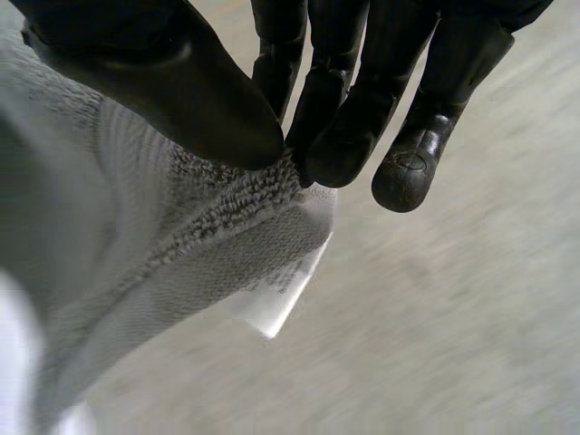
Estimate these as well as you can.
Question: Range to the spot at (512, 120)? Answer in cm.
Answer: 63.1 cm

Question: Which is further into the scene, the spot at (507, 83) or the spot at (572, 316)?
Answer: The spot at (507, 83)

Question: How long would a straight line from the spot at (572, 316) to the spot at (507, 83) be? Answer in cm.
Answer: 41.4 cm

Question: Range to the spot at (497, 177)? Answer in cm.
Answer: 60.4 cm

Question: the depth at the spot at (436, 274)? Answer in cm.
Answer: 56.6 cm

